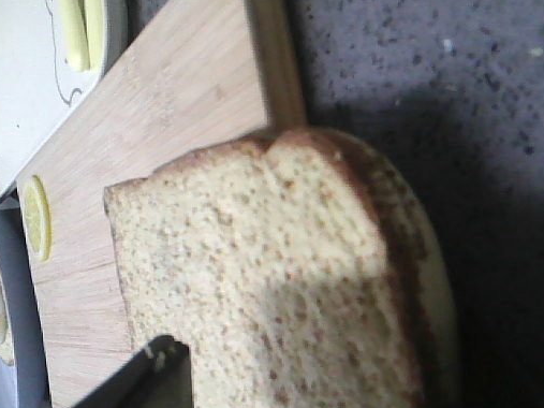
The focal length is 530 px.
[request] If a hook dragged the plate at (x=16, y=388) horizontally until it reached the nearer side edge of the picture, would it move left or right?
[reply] left
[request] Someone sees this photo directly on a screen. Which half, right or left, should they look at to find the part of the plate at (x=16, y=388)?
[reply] left
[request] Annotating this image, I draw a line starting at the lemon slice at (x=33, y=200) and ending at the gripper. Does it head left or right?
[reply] right
